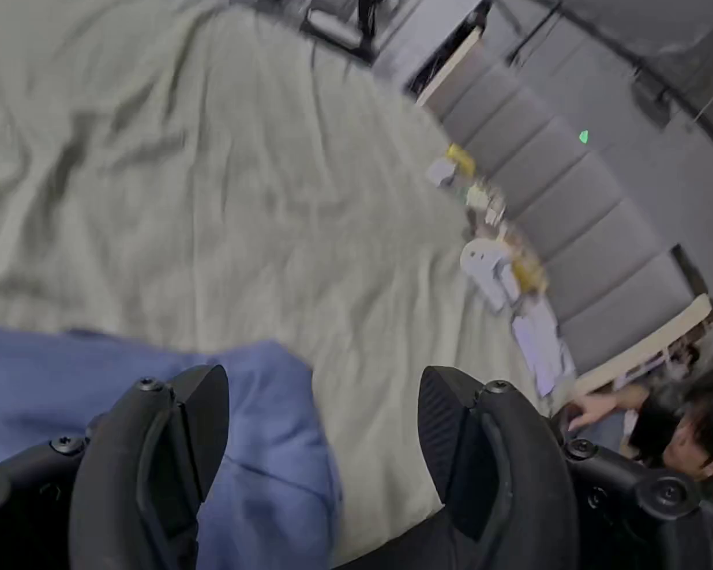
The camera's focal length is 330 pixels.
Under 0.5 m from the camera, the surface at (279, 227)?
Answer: yes
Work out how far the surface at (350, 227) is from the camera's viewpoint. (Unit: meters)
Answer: 0.411 m
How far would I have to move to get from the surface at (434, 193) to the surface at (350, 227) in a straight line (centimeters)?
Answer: 37.6 cm
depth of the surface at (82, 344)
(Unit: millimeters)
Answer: 151 mm
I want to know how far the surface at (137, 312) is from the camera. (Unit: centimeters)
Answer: 18.5 cm
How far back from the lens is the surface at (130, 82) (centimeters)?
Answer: 23.1 cm
